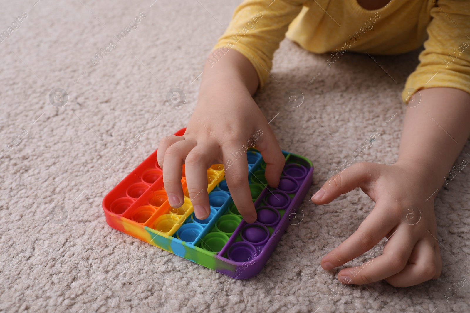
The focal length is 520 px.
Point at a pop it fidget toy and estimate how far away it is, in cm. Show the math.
Position in the image: (222, 221)
Endpoints: (107, 216), (294, 213)
Size in the image = sqrt((294 - 107)^2 + (216 - 213)^2) = 187 px
Real size: about 13.5 cm
Distance from the camera = focal length * real size / size in the image = 520 * 13.5 / 187 = 37.5 cm
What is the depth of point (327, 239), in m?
0.376
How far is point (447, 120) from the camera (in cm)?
41.4
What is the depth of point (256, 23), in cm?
48.4
